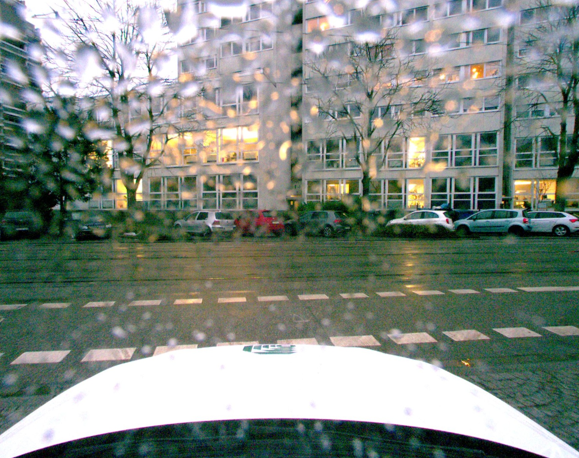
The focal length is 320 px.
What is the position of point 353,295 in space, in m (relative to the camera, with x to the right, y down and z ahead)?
(1.08, 1.13, 5.74)

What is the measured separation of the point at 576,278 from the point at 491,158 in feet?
81.6

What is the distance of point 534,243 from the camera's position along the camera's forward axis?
14605mm

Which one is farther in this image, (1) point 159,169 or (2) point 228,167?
(1) point 159,169

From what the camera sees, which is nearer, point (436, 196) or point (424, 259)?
point (424, 259)

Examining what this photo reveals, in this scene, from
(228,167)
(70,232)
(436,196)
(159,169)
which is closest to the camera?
(70,232)

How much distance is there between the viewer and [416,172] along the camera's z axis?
98.5 ft

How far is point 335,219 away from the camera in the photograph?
17.4 m

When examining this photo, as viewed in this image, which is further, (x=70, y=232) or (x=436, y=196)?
(x=436, y=196)

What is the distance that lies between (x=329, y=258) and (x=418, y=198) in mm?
23521

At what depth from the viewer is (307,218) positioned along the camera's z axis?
60.2 feet

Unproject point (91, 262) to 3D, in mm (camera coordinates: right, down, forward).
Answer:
(-5552, 932, 8677)

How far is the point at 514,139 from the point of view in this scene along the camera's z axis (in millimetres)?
31175

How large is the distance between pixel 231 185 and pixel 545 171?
28594 mm

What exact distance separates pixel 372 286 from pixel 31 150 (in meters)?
23.4

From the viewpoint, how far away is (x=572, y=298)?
5.89m

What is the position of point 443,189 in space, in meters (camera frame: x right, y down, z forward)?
(15.22, -3.93, 33.61)

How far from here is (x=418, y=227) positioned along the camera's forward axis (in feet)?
58.9

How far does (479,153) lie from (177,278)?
2949 cm

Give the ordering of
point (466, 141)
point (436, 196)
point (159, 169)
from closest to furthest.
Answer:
1. point (159, 169)
2. point (436, 196)
3. point (466, 141)

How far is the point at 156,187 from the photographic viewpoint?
29.0 metres

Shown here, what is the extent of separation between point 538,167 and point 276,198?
23.8 meters

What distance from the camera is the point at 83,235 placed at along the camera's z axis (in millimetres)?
14652
